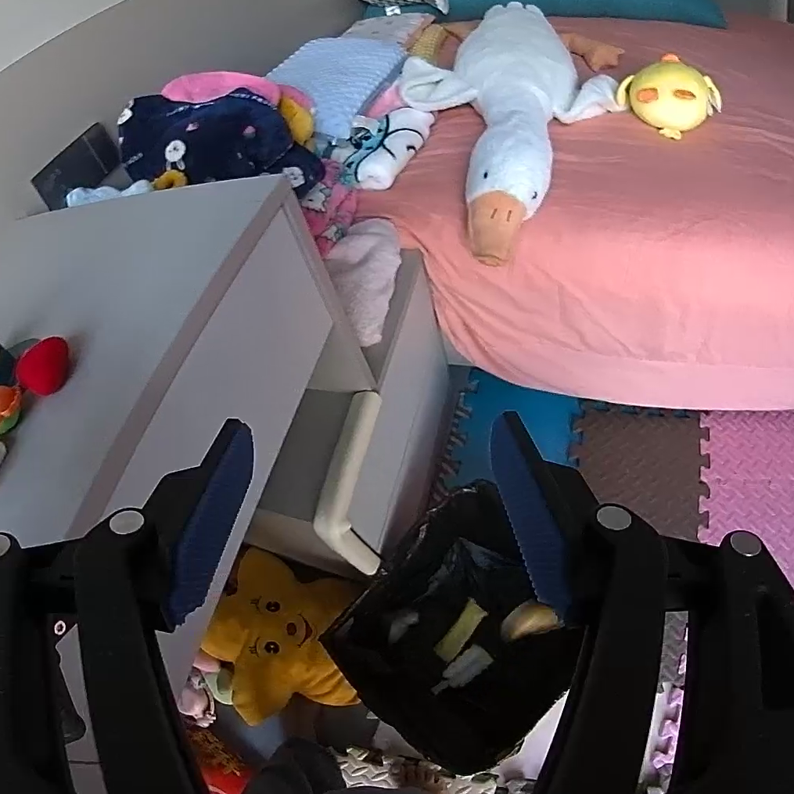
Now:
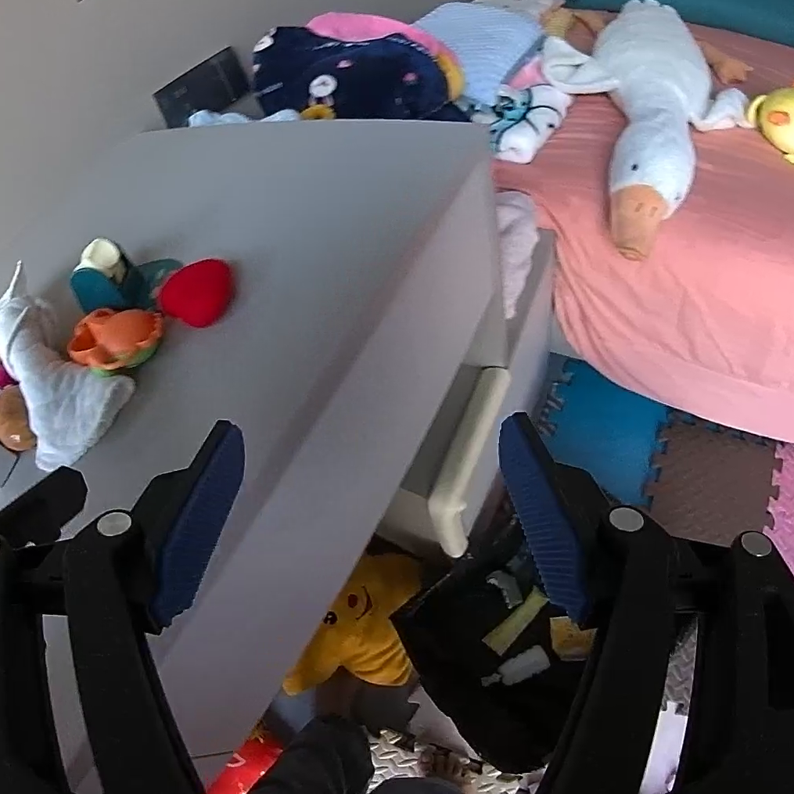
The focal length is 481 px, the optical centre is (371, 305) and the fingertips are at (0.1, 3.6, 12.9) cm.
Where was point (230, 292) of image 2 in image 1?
[69, 362]
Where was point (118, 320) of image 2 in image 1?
out of view
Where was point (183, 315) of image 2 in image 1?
[33, 386]
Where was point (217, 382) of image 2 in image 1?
[62, 437]
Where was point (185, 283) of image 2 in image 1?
[32, 360]
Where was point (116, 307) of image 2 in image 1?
out of view
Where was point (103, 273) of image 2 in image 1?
out of view
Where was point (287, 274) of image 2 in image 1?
[109, 342]
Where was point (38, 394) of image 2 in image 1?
out of view
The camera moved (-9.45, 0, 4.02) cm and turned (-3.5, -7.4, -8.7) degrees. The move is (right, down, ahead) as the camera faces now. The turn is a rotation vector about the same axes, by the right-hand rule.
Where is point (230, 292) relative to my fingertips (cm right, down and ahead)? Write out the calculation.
In image 1: (69, 362)
Lens distortion: too large to triangulate
Depth ≈ 27.4 cm
Right of the camera ≈ -8.3 cm
Down from the camera ≈ -0.8 cm
From the fingertips = (right, down, depth) − fingertips = (-8.3, -0.8, 27.4) − (0.1, 3.6, 12.9) = (-8.4, -4.4, 14.5) cm
Between the fingers? no
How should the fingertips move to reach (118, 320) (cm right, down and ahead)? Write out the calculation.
In image 1: out of view, so can't triangulate
Depth ≈ 24.6 cm
Right of the camera ≈ -14.4 cm
Down from the camera ≈ 0.9 cm
From the fingertips = (right, down, depth) − fingertips = (-14.4, 0.9, 24.6) − (0.1, 3.6, 12.9) = (-14.5, -2.7, 11.7) cm
Between the fingers? no
